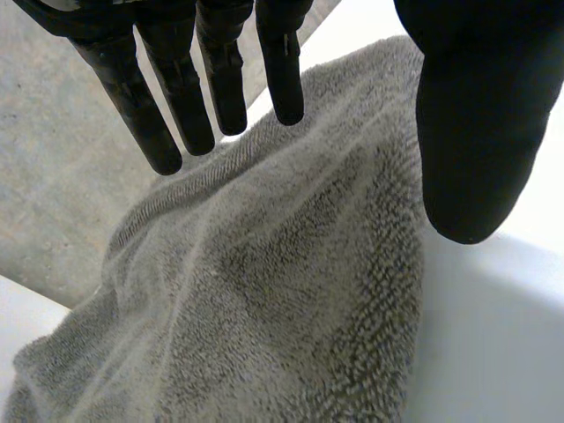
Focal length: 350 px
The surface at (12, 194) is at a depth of 41.9 cm.
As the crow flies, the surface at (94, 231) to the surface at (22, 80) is 19.7 cm.
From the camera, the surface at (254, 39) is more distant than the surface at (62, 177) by 6.6 cm.
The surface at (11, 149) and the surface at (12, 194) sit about 5.4 cm from each other.
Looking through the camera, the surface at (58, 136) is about 42.7 cm away.
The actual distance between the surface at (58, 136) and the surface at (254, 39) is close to 29.6 cm.
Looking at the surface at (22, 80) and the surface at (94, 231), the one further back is the surface at (94, 231).
